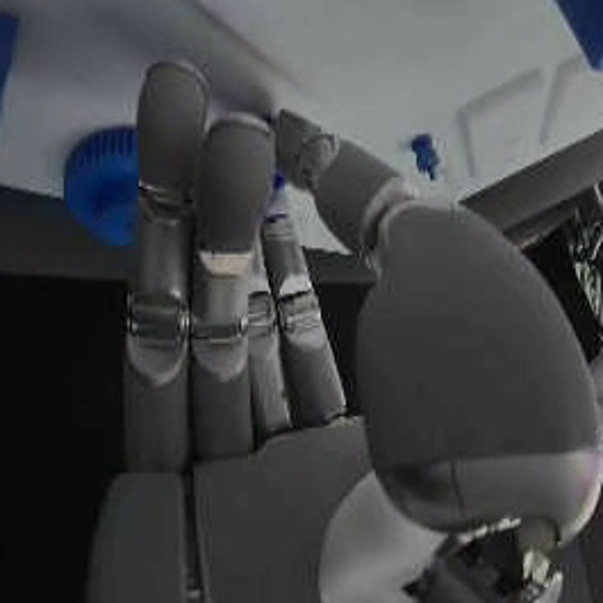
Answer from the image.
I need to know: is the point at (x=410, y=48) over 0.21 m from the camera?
no
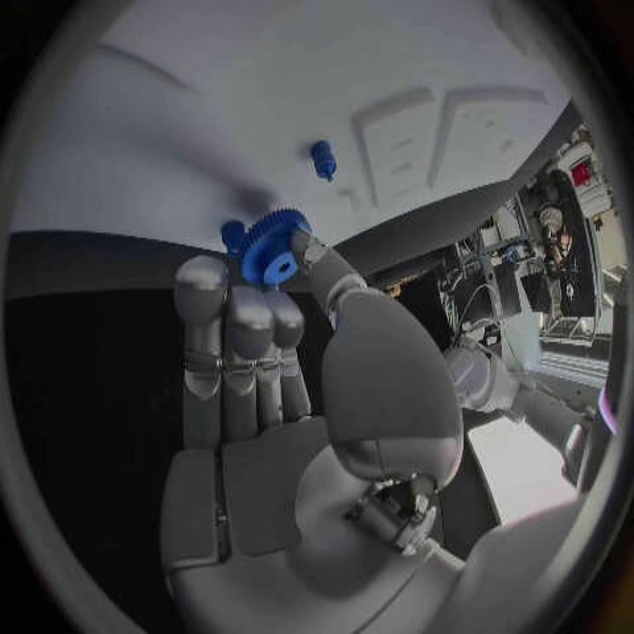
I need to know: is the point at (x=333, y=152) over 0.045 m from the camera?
yes
